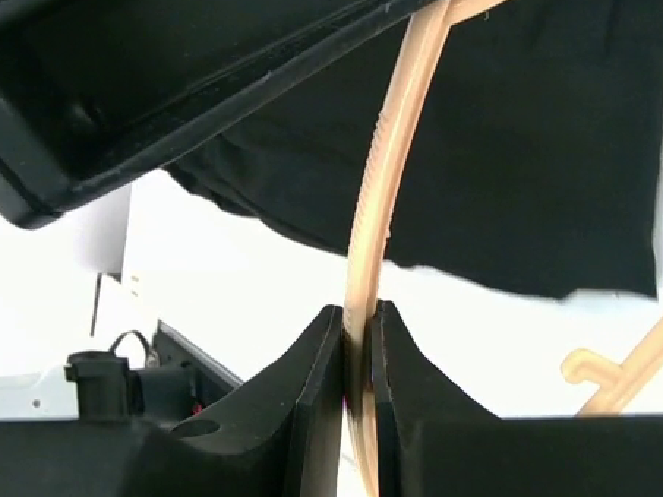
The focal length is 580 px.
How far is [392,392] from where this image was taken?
8.7cm

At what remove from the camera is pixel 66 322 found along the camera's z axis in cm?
84.3

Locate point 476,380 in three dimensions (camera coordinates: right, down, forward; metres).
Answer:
(0.088, 0.081, 0.348)

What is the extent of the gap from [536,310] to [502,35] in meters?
0.149

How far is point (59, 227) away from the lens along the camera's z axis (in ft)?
2.644

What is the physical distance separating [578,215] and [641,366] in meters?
0.079

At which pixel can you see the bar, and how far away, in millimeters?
(403, 104), 105 millimeters

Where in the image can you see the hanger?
(381, 162)

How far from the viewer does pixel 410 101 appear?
4.13 inches

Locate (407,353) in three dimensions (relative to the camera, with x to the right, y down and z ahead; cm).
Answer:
(1.4, 2.0, 10.8)

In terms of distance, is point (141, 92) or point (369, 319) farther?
point (369, 319)

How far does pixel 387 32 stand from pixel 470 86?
0.276 feet

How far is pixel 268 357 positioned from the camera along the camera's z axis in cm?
52.4

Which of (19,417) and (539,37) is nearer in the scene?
(539,37)

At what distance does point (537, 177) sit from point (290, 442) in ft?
0.815

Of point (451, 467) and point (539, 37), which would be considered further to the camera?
point (539, 37)

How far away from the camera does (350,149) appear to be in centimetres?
40.1

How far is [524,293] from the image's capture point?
12.47 inches

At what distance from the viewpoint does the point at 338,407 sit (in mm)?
126
